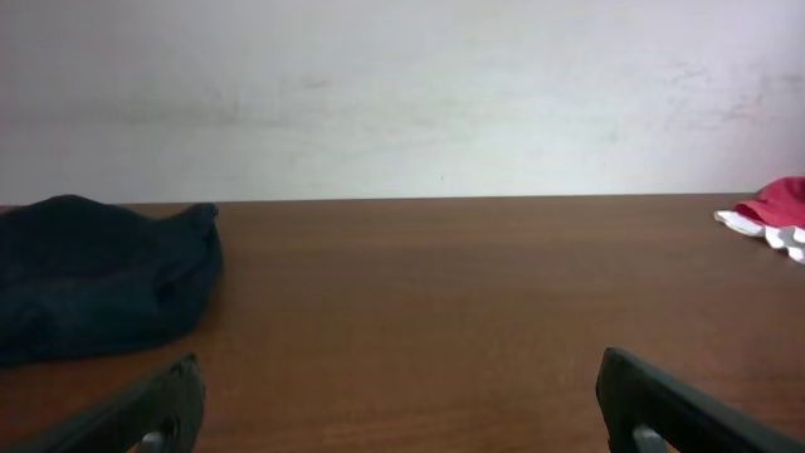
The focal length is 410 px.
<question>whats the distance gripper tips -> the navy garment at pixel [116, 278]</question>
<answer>315 millimetres.</answer>
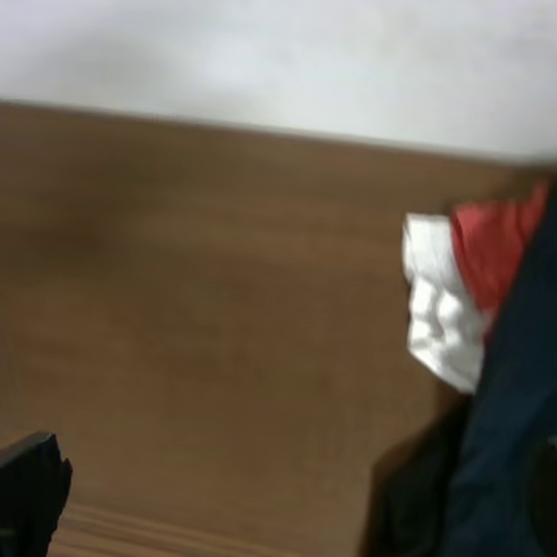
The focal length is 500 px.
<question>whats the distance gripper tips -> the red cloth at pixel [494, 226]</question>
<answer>433 millimetres.</answer>
